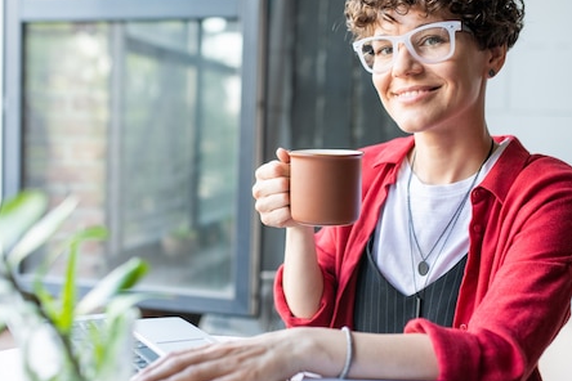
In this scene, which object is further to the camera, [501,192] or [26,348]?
[501,192]

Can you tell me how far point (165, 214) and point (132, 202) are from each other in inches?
5.2

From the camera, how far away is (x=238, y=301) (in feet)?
7.75

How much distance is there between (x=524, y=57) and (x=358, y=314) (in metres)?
1.35

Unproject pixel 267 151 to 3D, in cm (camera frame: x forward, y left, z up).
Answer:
(258, 7, 15)

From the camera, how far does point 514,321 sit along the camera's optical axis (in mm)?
1036

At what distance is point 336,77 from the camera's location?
261 centimetres

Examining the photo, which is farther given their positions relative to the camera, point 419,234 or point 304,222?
point 419,234

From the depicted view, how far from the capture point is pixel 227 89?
95.8 inches

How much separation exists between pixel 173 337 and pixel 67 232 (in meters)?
1.72

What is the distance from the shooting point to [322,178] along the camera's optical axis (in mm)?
1108

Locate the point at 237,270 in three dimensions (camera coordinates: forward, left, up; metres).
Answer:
(2.36, 0.17, -0.28)

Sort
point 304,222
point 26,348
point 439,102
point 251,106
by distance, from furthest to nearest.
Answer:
point 251,106 > point 439,102 > point 304,222 > point 26,348

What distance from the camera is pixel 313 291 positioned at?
1449 millimetres

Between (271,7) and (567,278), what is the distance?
178 centimetres

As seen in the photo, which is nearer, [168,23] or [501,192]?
[501,192]

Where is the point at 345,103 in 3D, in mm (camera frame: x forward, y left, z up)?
(2613, -227, 330)

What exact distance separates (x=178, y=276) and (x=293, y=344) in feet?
5.35

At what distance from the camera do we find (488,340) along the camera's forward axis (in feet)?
3.22

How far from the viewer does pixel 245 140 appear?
2.33 meters

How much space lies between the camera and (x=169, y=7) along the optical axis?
2.33 metres

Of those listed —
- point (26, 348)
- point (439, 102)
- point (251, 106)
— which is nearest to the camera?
point (26, 348)

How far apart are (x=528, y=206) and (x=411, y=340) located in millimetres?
411
